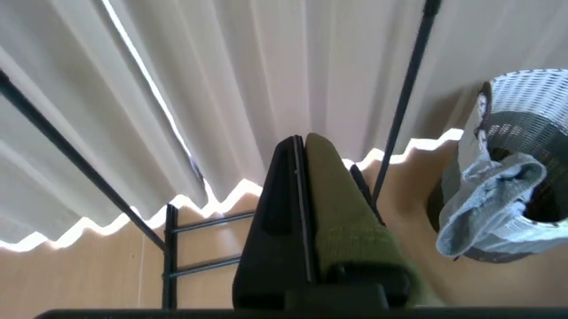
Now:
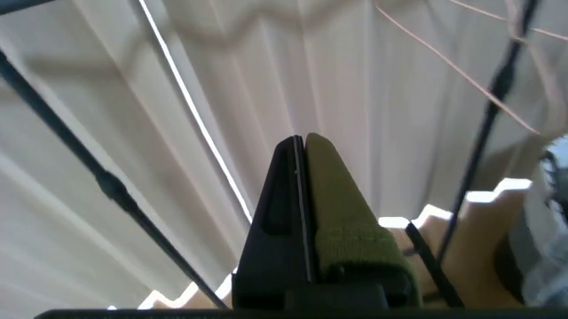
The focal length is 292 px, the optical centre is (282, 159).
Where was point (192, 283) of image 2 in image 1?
[122, 213]
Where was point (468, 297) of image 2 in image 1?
[397, 234]
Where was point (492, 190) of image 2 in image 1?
[436, 138]
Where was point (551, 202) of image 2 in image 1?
[480, 131]
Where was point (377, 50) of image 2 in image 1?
out of view
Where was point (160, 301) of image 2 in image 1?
[90, 229]
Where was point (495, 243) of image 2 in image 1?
[431, 187]
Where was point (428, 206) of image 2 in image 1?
[373, 150]
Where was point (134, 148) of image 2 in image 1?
[20, 24]
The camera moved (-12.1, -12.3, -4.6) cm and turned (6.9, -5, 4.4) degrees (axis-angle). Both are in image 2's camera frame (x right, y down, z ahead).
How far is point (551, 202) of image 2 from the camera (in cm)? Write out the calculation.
Same point in image 1: (480, 131)
Lens distortion: small
Without the rotation = (480, 131) rotated by (-6.9, 5, -4.4) degrees = (516, 149)
Disparity in y = 149 − 202 = -53 px
Pixels from centre = 149 − 159 = -10 px
Depth = (focal length × move down − pixels from centre × move ahead) ÷ disparity = (292 × (-12.3) − (-10) × (-4.6)) ÷ (-53) = (-3591.6 − 46) ÷ (-53) = -3637.6 ÷ (-53) = 68.6 cm
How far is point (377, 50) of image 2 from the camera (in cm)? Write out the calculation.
Same point in image 1: out of view, so can't triangulate
Depth ≈ 60.9 cm
